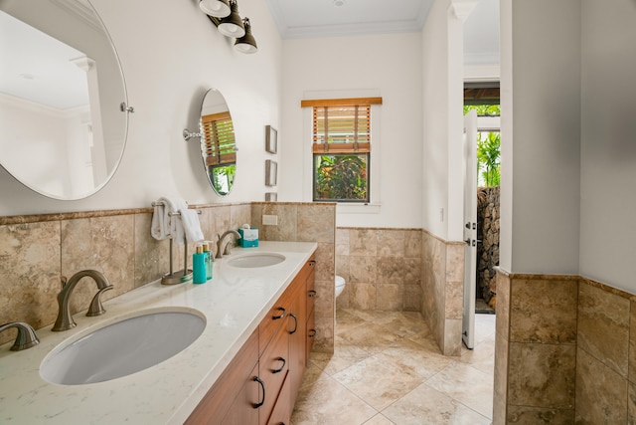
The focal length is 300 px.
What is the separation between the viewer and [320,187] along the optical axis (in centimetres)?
340

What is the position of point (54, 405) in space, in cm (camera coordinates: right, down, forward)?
(-45, 33, 51)

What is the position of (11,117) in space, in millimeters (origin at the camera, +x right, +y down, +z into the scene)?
(-785, -242, 757)

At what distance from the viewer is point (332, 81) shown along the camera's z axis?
3.26m

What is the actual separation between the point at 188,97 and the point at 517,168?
1.64 m

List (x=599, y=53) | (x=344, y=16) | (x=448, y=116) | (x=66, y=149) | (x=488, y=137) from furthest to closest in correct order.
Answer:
1. (x=488, y=137)
2. (x=344, y=16)
3. (x=448, y=116)
4. (x=599, y=53)
5. (x=66, y=149)

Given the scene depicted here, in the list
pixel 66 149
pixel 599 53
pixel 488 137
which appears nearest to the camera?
pixel 66 149

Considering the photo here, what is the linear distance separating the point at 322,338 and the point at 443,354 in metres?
0.95

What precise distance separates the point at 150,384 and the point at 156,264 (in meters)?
0.82

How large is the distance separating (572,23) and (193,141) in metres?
1.83

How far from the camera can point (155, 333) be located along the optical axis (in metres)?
0.93

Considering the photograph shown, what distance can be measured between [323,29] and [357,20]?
0.37 m

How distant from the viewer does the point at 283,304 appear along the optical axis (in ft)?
4.32

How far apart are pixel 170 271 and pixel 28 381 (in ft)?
2.27

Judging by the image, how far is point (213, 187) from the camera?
5.93 feet

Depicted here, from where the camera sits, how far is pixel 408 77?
314 centimetres

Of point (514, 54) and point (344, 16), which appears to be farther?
point (344, 16)

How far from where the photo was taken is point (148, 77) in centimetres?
129

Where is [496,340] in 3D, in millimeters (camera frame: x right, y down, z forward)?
(857, 616, 1420)

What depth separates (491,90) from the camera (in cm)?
329

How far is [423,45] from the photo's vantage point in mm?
3033

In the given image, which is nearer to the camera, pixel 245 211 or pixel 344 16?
pixel 245 211

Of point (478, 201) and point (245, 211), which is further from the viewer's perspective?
point (478, 201)
